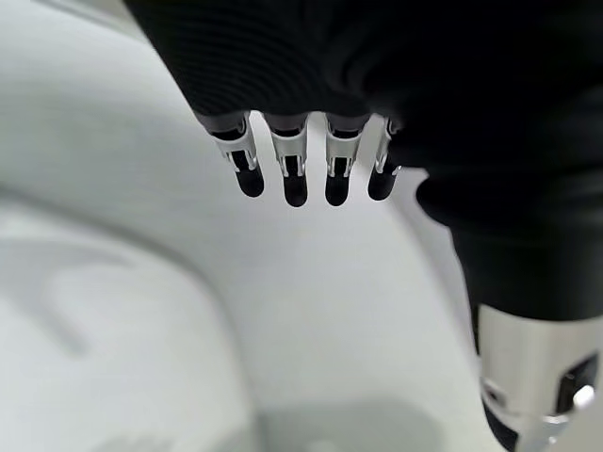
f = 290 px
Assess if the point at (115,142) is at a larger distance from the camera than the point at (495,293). Yes.
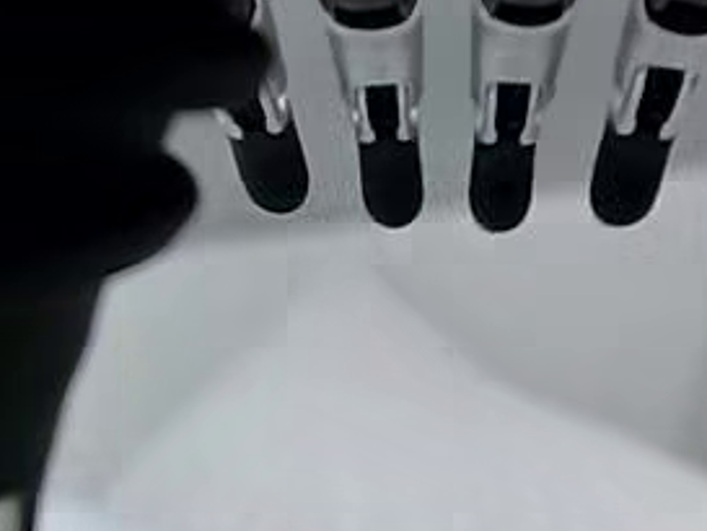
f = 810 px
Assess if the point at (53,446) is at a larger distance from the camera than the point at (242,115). No.
